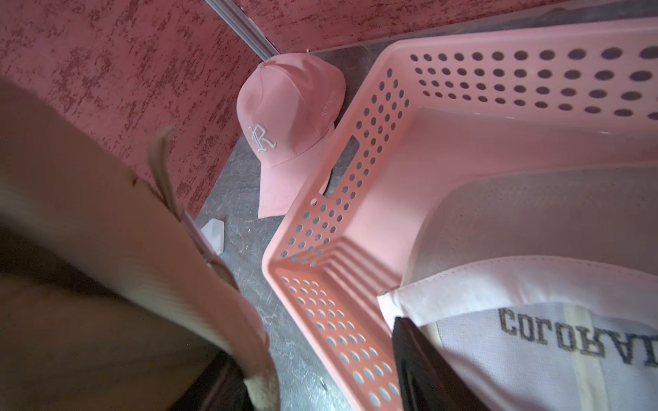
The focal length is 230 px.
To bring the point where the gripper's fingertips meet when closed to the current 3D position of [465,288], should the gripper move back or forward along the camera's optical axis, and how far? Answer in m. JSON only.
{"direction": "forward", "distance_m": 0.073}

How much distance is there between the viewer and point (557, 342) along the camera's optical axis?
0.148m

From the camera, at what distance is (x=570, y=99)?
0.169 meters

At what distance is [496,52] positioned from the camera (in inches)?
6.87

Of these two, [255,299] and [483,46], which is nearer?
[483,46]

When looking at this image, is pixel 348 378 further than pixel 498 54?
No

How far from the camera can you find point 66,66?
0.430 m

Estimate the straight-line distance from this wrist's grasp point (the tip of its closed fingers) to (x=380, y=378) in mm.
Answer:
111

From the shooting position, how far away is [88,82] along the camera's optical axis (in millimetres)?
453

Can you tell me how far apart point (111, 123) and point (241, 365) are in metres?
0.629

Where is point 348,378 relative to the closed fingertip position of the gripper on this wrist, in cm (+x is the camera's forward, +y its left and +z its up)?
(5.6, -1.5, -5.8)

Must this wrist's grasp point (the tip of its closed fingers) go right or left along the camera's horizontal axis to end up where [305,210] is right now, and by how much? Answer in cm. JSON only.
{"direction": "left", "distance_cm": 2.1}

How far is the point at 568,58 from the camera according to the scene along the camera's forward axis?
0.488ft

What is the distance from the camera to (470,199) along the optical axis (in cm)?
19.0

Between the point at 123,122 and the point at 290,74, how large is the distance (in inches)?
16.81

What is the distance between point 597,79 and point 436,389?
20.8 cm

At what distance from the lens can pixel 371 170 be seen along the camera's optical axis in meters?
0.274

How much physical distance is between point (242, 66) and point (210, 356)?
27.27 inches

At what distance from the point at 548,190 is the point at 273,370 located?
0.210 m

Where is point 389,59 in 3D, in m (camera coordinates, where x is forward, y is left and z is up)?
(0.234, -0.065, 0.134)

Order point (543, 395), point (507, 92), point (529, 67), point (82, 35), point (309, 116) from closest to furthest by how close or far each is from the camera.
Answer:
point (543, 395) → point (529, 67) → point (507, 92) → point (309, 116) → point (82, 35)

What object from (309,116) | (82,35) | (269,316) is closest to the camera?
(269,316)

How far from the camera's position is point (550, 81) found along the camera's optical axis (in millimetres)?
168

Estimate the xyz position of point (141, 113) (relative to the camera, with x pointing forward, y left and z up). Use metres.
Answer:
(0.517, 0.412, 0.183)

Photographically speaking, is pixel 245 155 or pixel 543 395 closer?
pixel 543 395

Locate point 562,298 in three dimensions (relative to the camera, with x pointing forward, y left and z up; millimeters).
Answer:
(148, -152, -58)

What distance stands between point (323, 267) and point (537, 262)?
0.197m
